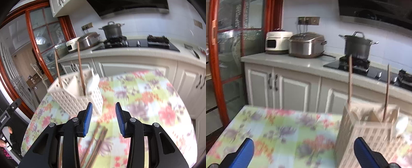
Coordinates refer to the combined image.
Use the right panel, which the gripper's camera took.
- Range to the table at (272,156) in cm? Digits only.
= 29.3
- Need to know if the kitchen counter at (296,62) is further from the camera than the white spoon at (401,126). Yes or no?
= yes
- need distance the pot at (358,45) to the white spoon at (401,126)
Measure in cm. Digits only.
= 71.4
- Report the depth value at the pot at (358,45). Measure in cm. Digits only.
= 85.1
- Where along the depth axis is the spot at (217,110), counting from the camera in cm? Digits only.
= 167.5
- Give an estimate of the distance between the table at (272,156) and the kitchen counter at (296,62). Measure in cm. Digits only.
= 70.7
